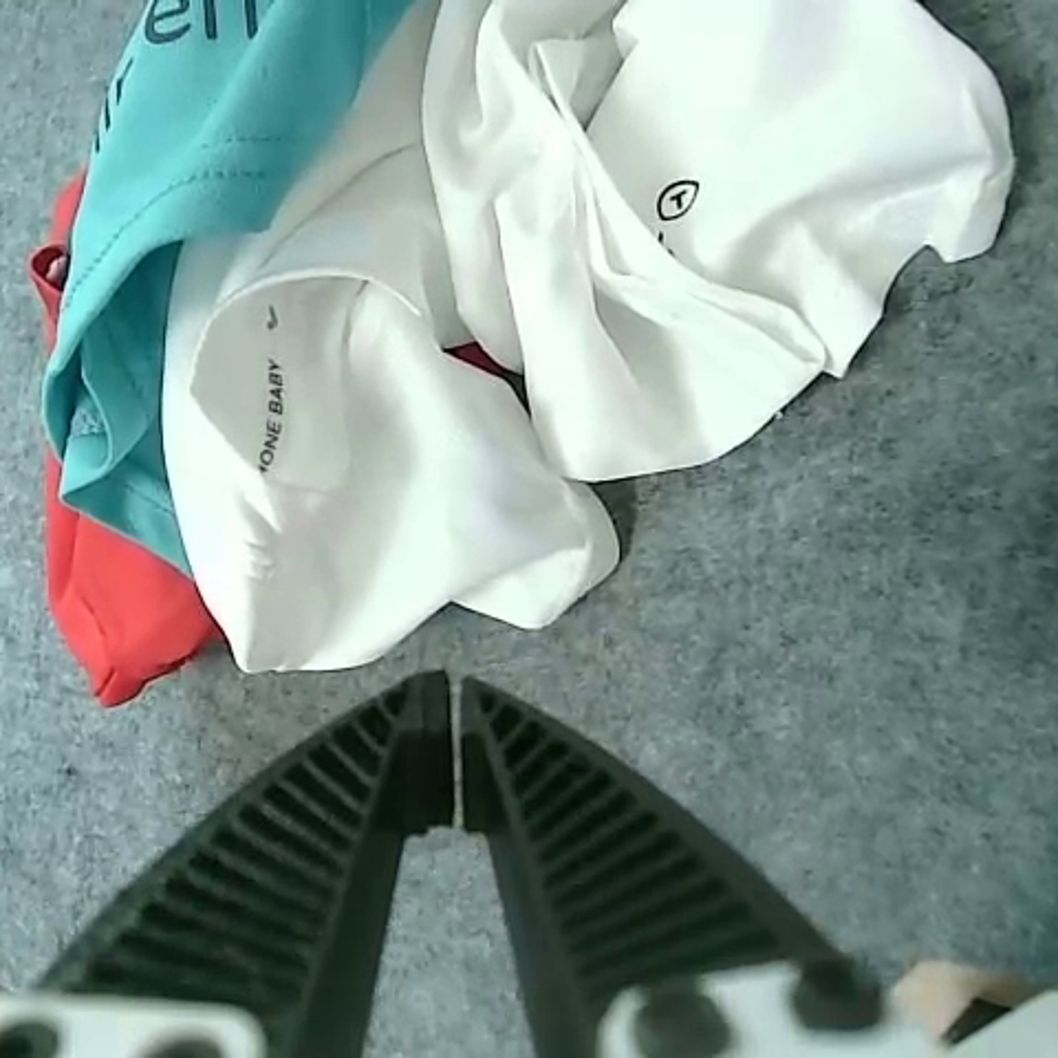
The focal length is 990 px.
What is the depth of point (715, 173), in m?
0.223
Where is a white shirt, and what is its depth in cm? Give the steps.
Location: (730, 199)
Endpoints: (448, 240), (992, 240)
Apparent span = 992 − 448 = 544 px
Actual span ≈ 12.0 cm
Depth = focal length × actual span / apparent span = 990 × 12.0 / 544 = 21.8 cm
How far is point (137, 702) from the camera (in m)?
0.327
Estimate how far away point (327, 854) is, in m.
0.096
